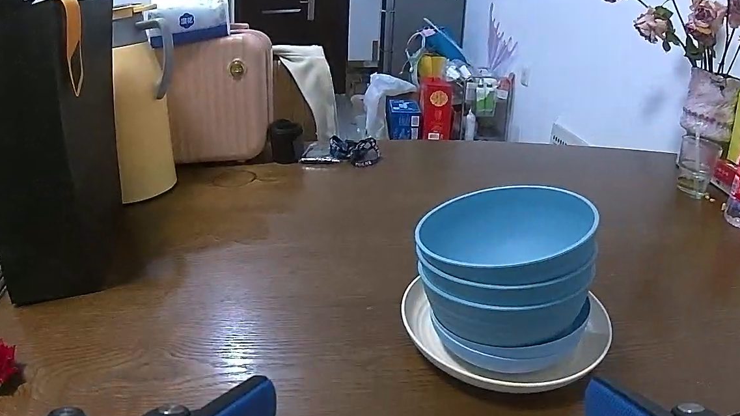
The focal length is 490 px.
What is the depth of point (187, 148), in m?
0.80
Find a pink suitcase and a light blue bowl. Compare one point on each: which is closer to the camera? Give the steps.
Pink suitcase: pixel (222, 92), depth ≈ 76.3 cm
Light blue bowl: pixel (483, 324), depth ≈ 36.9 cm
Depths: 36.9 < 76.3
Closer to the camera: light blue bowl
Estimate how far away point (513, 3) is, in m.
2.27
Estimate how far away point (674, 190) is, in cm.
89.3
